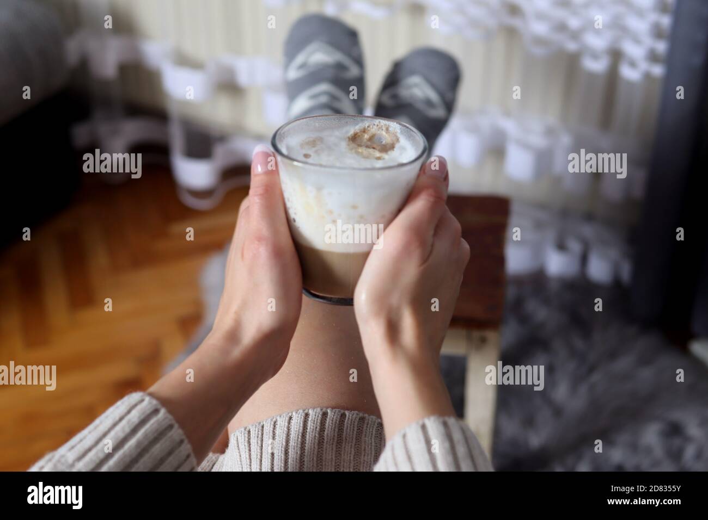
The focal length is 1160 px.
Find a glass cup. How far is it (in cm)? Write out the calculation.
Position in the image: (340, 202)
Opposite edges: (325, 301), (354, 116)
Span in pixels = √((354 - 325)² + (301 - 116)²) = 187 px
True span ≈ 9.8 cm
Depth = focal length × true span / span in pixels = 1160 × 9.8 / 187 = 60.8 cm
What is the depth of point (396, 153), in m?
0.604
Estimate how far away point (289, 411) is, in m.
0.652
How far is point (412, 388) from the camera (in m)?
0.552
